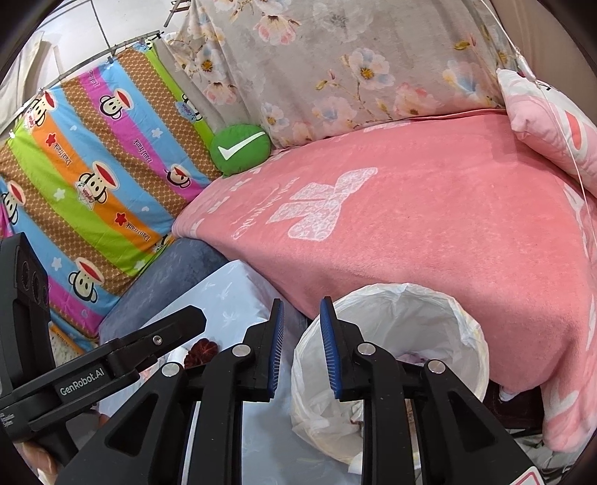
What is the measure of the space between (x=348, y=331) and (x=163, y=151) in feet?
4.176

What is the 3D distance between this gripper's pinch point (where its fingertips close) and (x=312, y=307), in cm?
40.3

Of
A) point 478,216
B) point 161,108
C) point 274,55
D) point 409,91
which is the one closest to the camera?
point 478,216

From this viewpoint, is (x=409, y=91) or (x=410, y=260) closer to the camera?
(x=410, y=260)

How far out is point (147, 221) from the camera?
97.3cm

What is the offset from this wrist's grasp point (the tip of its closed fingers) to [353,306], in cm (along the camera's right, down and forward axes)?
(7.7, 4.5, 19.9)

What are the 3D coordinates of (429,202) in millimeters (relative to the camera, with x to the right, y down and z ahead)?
(228, -87, 358)

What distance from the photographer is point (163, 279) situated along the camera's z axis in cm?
80.6

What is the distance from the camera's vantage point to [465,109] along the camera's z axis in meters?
0.510

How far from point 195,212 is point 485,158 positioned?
113.9 cm

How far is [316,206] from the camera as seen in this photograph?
1.720ft

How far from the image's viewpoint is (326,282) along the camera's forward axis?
1.374ft

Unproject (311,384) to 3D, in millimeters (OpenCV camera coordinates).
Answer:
(15, 179, 276)

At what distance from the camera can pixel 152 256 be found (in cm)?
103.1

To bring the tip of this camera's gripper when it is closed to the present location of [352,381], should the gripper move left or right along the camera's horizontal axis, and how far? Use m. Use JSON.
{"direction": "right", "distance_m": 0.017}

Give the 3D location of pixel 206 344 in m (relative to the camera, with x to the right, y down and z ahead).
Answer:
(-0.176, 0.174, 0.383)

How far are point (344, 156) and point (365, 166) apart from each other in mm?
139

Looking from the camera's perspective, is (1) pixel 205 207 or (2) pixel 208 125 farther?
(2) pixel 208 125

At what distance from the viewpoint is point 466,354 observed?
0.707 ft

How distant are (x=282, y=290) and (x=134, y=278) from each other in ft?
2.891

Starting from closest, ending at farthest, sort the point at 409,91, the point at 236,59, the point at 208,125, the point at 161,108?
the point at 409,91 → the point at 236,59 → the point at 161,108 → the point at 208,125

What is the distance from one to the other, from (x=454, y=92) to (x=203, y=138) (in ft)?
4.121

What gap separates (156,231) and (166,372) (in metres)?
1.198

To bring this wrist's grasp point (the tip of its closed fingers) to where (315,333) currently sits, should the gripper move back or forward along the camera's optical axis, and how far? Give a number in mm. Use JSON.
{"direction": "forward", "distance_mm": 186}

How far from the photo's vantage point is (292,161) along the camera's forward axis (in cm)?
88.2

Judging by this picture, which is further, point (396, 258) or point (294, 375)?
point (396, 258)

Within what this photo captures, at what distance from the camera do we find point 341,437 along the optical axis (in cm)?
21.3
